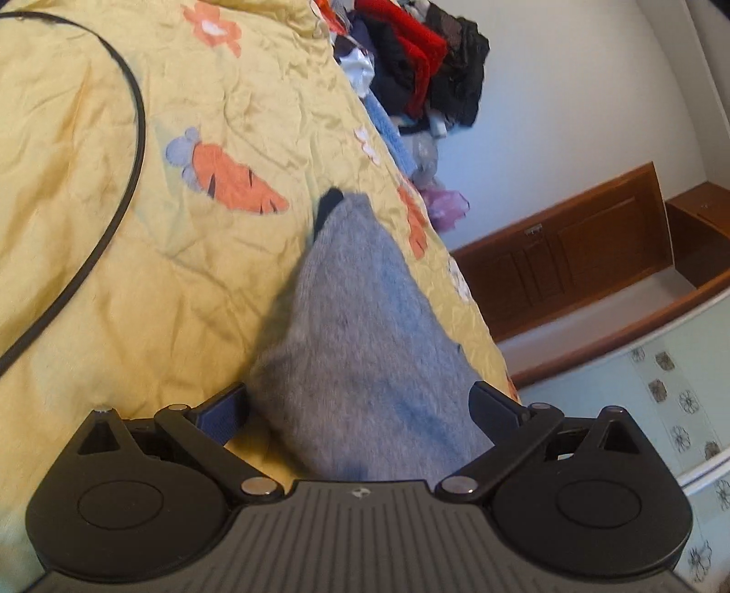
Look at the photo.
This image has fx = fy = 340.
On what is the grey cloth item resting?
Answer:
On the yellow bedspread.
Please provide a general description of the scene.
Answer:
The view shows a bed covered with a yellow spread patterned with carrots and flowers, on which a grey cloth item lies in front of a black gripper. A pile of clothing, including red and black pieces, is visible at the far side. In the background there are a pale wall, brown wooden panels and light panels with a floral pattern.
Is it the case that the spot at x=509, y=268 is closer to the camera than the spot at x=274, y=308?
Answer:
no
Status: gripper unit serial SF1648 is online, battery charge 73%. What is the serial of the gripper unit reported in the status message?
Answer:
SF1648.
What distance is the yellow bedspread at pixel x=183, y=283 from the camera at? Tell me briefly.
Answer:
That's 0.136 m.
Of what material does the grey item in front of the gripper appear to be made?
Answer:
Soft fabric.
Between the yellow bedspread at pixel x=183, y=283 and the spot at x=338, y=53, what's the distance? Tell me briefly.
Answer:
They're about 0.683 m apart.
Which is farther from the spot the photo was taken from, the spot at x=281, y=326 or the spot at x=476, y=276? Tell me briefly.
Answer:
The spot at x=476, y=276 is more distant.
